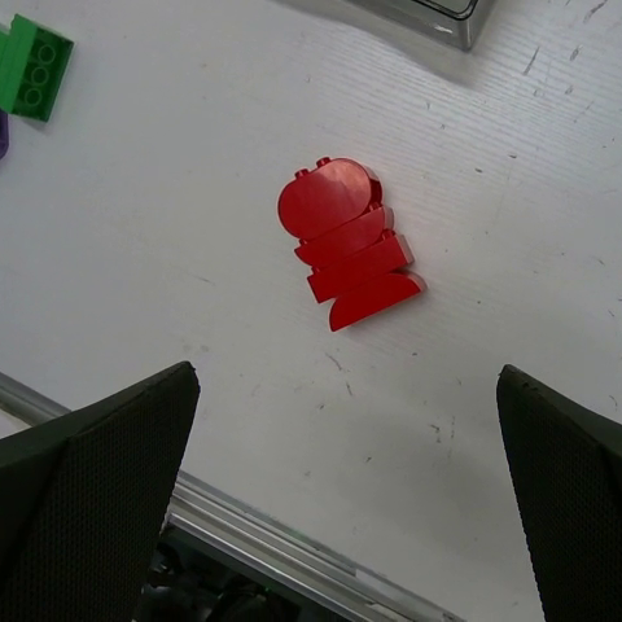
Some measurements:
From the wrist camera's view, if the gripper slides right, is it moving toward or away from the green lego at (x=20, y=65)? Away from
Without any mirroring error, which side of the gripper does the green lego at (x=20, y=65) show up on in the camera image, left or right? Left
